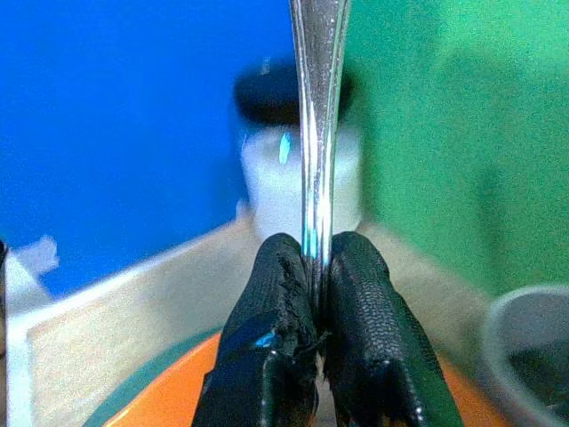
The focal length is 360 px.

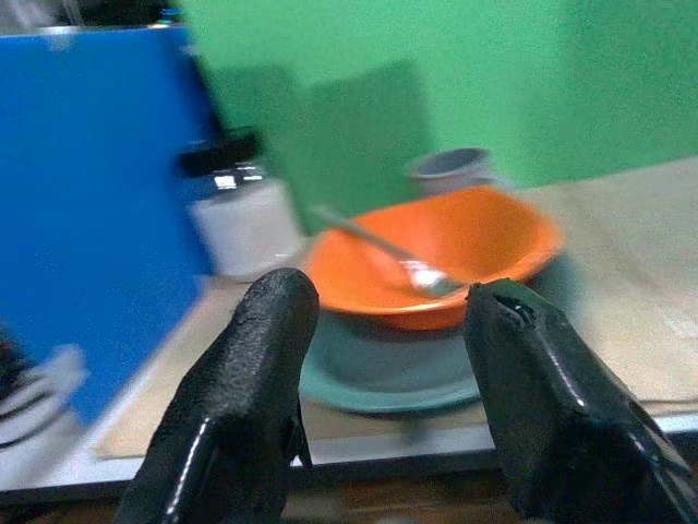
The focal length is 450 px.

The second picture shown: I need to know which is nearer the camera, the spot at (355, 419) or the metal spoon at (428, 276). the spot at (355, 419)
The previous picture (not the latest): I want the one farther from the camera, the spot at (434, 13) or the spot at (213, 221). the spot at (213, 221)
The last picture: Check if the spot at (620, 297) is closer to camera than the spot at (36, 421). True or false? true
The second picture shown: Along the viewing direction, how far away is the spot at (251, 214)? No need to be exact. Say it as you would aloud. forty-eight centimetres
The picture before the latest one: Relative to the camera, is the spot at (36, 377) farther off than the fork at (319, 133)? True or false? true
